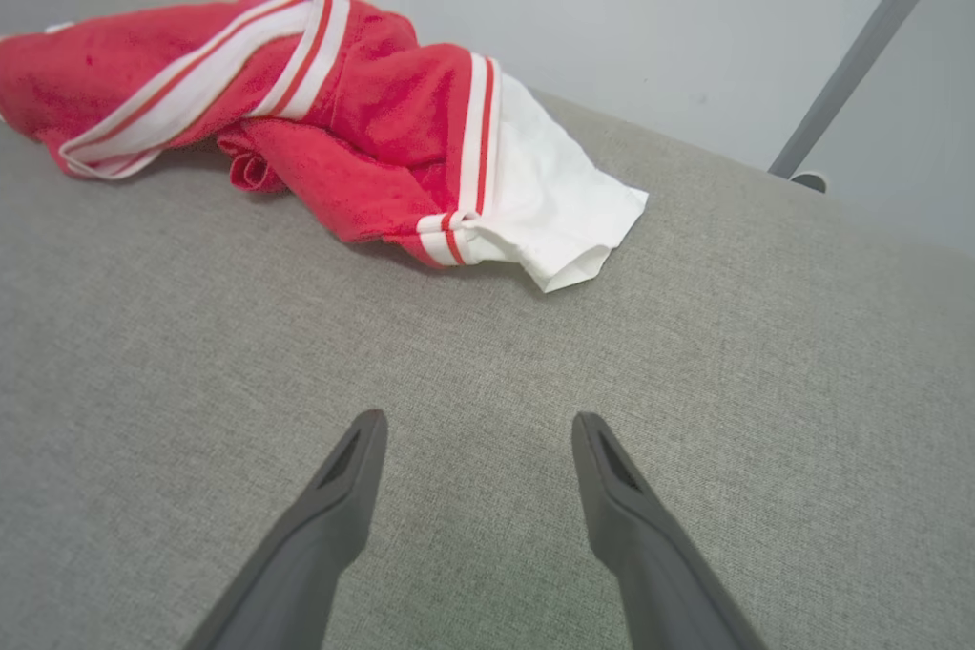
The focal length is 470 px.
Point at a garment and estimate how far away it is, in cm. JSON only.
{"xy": [321, 105], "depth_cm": 22.1}
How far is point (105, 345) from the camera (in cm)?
20.3
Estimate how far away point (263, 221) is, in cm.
24.5
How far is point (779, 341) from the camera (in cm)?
24.6
